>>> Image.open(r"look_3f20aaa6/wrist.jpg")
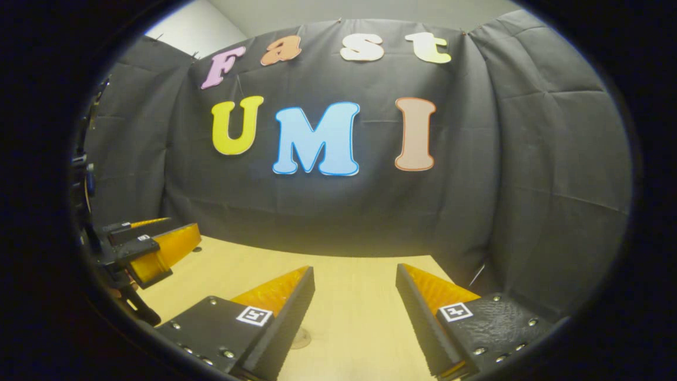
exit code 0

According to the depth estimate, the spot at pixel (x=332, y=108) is 661 millimetres from the camera.
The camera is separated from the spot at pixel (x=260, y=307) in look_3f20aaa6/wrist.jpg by 79 millimetres.
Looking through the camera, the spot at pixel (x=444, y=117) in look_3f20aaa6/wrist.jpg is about 582 millimetres away.
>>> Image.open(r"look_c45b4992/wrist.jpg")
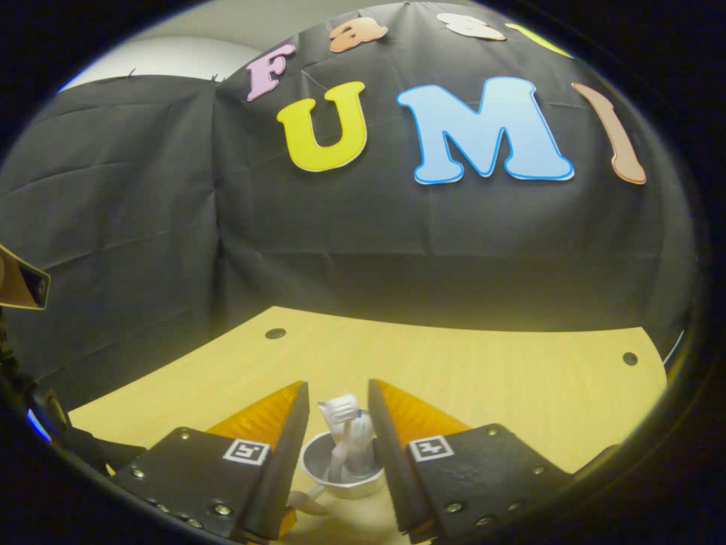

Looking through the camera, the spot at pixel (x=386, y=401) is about 113 millimetres away.
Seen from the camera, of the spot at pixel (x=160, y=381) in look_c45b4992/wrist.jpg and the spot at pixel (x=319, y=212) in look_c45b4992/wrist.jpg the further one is the spot at pixel (x=319, y=212) in look_c45b4992/wrist.jpg.
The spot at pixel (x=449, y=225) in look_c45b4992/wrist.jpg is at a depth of 515 millimetres.
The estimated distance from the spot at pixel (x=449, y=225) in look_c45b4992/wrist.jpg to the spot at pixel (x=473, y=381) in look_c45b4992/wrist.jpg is 365 millimetres.
